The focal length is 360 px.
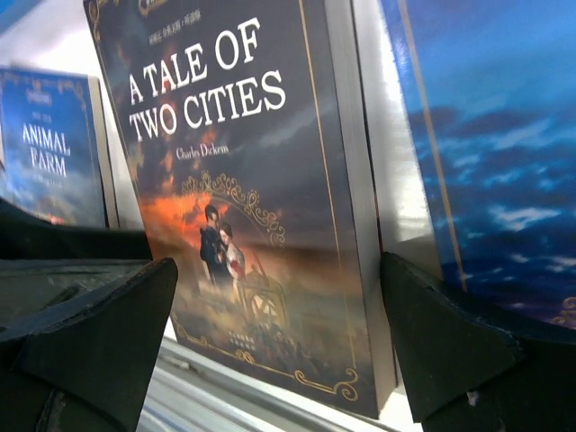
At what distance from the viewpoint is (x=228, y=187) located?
0.160 metres

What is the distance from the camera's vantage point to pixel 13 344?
0.210ft

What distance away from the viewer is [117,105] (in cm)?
19.6

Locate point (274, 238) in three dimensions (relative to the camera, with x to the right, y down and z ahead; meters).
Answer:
(-0.006, 0.009, 0.152)

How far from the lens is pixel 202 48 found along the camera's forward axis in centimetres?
14.4

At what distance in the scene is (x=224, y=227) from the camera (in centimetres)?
17.0

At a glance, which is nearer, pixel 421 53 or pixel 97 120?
pixel 421 53

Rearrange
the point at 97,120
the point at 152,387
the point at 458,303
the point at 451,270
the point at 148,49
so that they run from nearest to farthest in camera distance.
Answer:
1. the point at 458,303
2. the point at 451,270
3. the point at 148,49
4. the point at 97,120
5. the point at 152,387

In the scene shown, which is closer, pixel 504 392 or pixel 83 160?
pixel 504 392

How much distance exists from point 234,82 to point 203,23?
1.04 inches

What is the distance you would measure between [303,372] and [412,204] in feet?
0.298

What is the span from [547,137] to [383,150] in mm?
57

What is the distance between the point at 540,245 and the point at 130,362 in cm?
12.2

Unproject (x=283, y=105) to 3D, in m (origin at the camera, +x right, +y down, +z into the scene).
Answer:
(-0.002, -0.041, 0.129)

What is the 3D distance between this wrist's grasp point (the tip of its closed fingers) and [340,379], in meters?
0.057

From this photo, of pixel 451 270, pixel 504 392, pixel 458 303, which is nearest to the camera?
pixel 504 392

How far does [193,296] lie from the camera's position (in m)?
0.204

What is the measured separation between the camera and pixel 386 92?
0.423 ft

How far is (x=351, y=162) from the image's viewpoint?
0.407ft

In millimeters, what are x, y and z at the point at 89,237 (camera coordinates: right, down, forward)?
(-125, 12, 221)

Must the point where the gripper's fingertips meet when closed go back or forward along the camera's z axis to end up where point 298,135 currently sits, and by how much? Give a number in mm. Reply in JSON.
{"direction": "back", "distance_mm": 20}

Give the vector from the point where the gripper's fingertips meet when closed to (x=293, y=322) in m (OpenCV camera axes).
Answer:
(0.007, 0.027, 0.010)

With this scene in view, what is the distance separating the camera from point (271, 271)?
0.521ft

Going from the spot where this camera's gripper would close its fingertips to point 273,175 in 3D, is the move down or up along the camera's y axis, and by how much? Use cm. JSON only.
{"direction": "up", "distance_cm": 3.6}

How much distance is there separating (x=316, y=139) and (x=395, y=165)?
0.109 ft

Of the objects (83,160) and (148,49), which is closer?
(148,49)

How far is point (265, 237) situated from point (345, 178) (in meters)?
0.049
